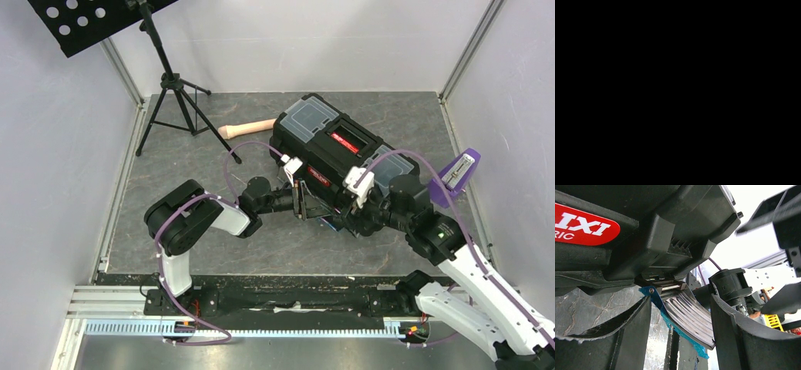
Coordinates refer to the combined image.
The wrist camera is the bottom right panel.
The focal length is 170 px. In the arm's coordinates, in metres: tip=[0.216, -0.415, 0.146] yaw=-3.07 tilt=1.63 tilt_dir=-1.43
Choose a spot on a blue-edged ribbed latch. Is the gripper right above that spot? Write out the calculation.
Blue-edged ribbed latch: at (687, 318)
Spot straight below the gripper: (670, 303)
Error right in the picture ≈ 0.016 m
Error up in the picture ≈ -0.010 m
Picture right, in the arm's axes = (cos(yaw), sin(yaw)) = (cos(-3.07), sin(-3.07)) = (-0.997, -0.072)
Picture up, in the arm's axes = (-sin(yaw), cos(yaw)) = (0.072, -0.997)
Move = error right · picture right + error up · picture up = 0.016 · (-0.997, -0.072) + (-0.010) · (0.072, -0.997) = (-0.017, 0.009) m
Goal = tip + move = (0.216, -0.415) + (-0.017, 0.009) = (0.199, -0.406) m
Distance to move = √((-0.017)² + 0.009²) = 0.019 m
Lined up (within 0.02 m)? 0.019 < 0.02, so yes
